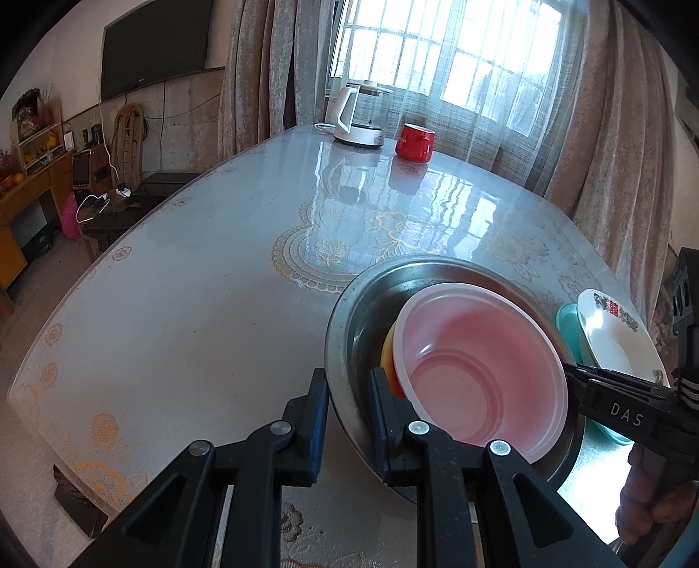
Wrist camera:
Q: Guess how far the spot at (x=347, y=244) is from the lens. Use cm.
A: ~27.4 centimeters.
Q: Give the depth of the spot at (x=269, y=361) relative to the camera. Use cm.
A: ~16.9 centimeters.
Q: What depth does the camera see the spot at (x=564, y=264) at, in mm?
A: ~373 millimeters.
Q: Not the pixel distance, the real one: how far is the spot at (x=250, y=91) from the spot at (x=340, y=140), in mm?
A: ~663 millimeters.
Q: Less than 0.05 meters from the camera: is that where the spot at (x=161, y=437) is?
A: No.
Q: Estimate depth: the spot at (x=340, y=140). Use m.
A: ~0.583 meters.
